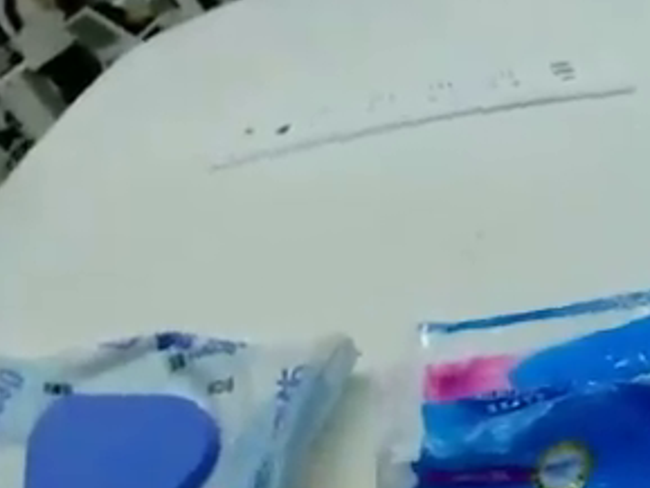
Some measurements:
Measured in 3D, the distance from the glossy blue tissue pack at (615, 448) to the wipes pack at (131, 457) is seventeen centimetres.
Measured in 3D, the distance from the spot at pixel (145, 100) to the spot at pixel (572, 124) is fifty centimetres.
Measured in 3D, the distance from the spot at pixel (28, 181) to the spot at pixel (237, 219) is forty-three centimetres.
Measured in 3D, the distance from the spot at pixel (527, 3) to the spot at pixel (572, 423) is forty centimetres.
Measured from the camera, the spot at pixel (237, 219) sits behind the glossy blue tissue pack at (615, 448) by seventeen centimetres.
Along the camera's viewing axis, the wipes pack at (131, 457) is sixteen centimetres out.
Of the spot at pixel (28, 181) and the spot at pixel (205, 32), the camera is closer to the spot at pixel (28, 181).
